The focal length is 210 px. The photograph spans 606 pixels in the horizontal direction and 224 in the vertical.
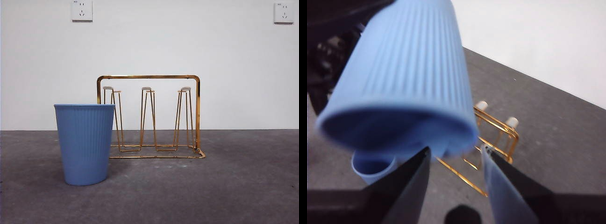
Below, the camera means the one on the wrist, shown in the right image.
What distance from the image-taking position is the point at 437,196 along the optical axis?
474mm

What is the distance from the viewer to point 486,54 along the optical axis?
0.875m

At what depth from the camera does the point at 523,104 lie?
2.264 feet

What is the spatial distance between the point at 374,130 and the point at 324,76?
91 mm

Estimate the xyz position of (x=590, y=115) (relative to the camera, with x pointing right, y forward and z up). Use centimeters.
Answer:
(41.6, 67.5, -1.5)

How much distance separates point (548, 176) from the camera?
523 mm

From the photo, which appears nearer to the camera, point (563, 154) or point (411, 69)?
point (411, 69)

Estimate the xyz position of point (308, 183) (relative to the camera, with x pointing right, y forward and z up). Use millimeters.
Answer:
(-341, 472, -163)

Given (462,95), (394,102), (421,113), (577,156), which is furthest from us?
(577,156)

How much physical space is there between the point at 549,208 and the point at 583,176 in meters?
0.564

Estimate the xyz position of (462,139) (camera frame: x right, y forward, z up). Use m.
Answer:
(0.002, 0.140, -0.019)

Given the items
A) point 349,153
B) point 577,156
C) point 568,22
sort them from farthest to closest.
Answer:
1. point 568,22
2. point 577,156
3. point 349,153

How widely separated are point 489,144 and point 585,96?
39.8 cm

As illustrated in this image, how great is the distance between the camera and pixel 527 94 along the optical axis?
2.379 ft

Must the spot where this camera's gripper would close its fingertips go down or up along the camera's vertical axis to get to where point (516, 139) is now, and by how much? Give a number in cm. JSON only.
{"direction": "down", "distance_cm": 2.6}

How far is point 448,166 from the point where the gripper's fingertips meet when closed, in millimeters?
408

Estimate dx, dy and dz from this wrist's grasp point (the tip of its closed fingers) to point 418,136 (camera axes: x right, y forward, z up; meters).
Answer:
(-0.030, 0.018, 0.008)

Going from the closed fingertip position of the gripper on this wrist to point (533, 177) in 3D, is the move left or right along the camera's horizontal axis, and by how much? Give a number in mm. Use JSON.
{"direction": "right", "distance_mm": 179}

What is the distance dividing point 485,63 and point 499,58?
6.0cm

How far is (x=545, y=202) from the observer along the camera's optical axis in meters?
0.063

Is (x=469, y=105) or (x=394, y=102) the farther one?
(x=469, y=105)

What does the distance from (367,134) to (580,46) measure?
0.683 meters

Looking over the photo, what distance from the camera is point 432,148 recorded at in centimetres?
15.0

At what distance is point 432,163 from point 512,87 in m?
0.402

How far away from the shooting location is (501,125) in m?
0.408

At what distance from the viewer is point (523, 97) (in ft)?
2.348

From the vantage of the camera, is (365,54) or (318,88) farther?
(318,88)
